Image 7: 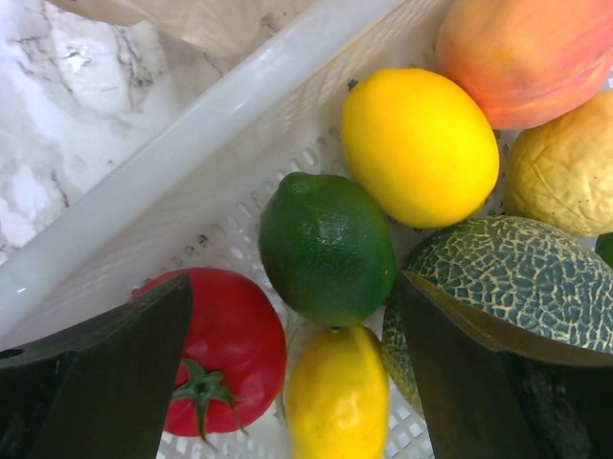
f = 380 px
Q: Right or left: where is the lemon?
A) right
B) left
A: A
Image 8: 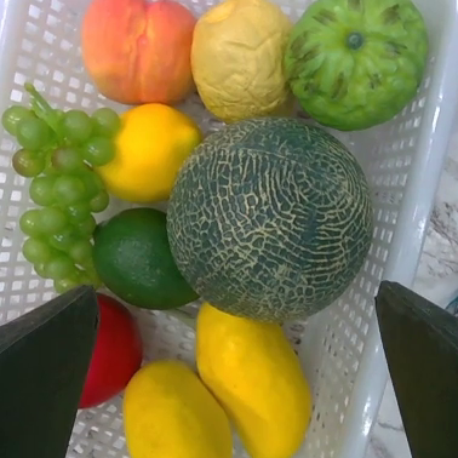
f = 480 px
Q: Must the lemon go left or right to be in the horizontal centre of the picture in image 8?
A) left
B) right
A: B
